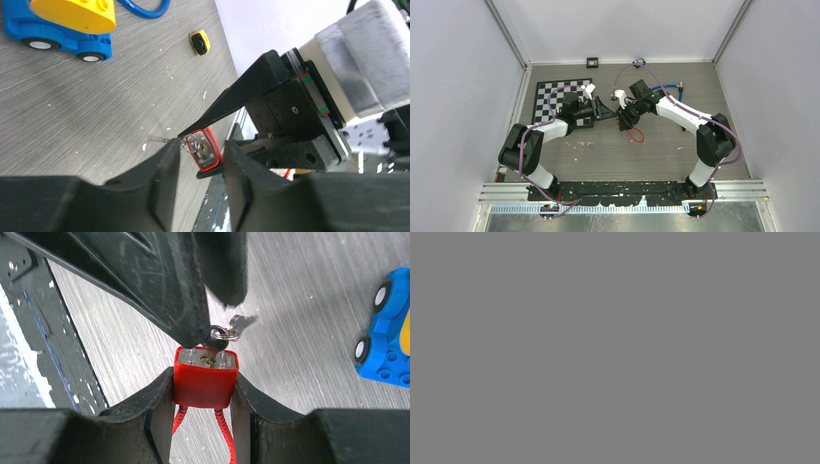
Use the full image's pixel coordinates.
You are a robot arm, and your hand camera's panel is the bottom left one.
Depth comparison between the silver key at (217, 343) and the surface at (255, 360): which is farther? the surface at (255, 360)
Between the red padlock at (205, 383) and the surface at (255, 360), what's the distance, in inches? 5.6 inches
Let me know the depth of the red padlock at (205, 383). Measure in inches. 4.4 inches
Need the closer of the surface at (256, 292) and the surface at (143, 290) to the camera. the surface at (143, 290)
What is the direct line distance between the surface at (157, 307) and the silver key at (217, 343), in inches? 1.8 inches
Does the surface at (50, 284) appear deeper in the image than the surface at (157, 307)? Reply YES or NO. YES
Report the depth value at the surface at (95, 328). Measure in inches. 12.2 inches
What's the depth to the surface at (192, 438), in inches? 11.3 inches
